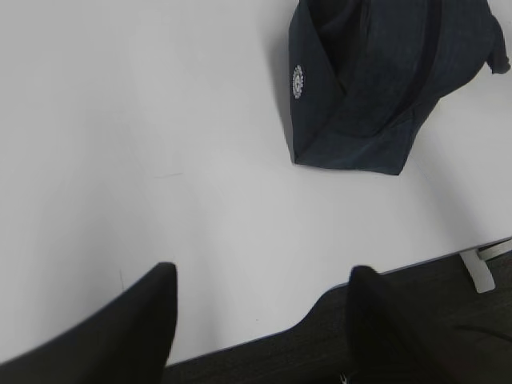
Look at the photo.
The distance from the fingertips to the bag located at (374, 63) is 9.5 inches.
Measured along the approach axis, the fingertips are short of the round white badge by 13.1 inches.
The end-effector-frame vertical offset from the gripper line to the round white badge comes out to 0.9 inches up.
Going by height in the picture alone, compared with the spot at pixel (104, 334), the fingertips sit higher.
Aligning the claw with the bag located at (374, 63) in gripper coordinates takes 3.4 inches right and 1.9 inches up.
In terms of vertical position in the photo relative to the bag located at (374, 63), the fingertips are further down.
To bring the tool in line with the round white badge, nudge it right.
